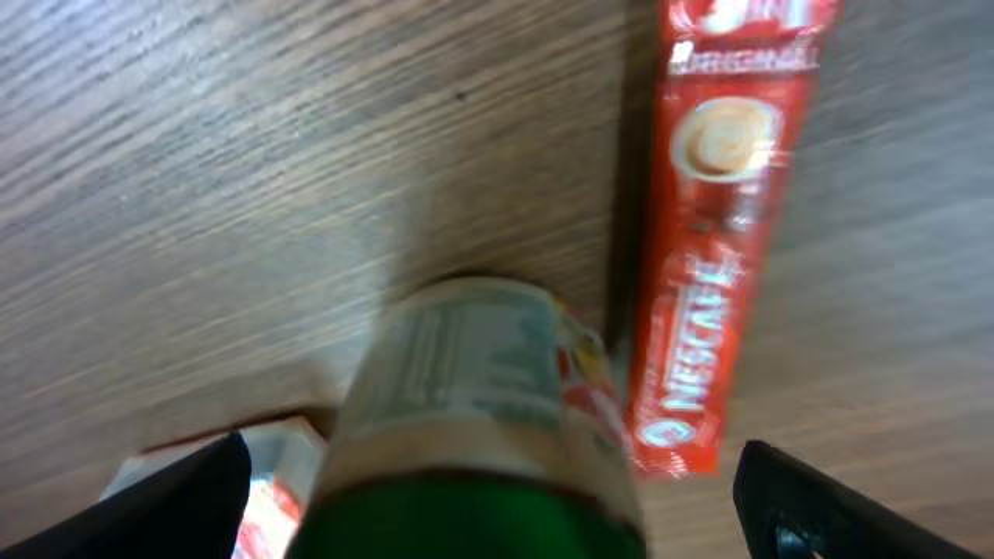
In the direction the fingers point, how far is the sachet located at (722, 233) ahead of the jaws? Reply in plain English.
=> That'd be 29 millimetres.
Which horizontal and vertical shift centers the end effector on the sachet located at (722, 233)? Reply in plain English.
=> Slide 49 millimetres right and 35 millimetres up.
How far across, left or right, is the jar located at (474, 420) from the jaws? Reply in plain English.
=> Roughly 3 millimetres left for the jar located at (474, 420).
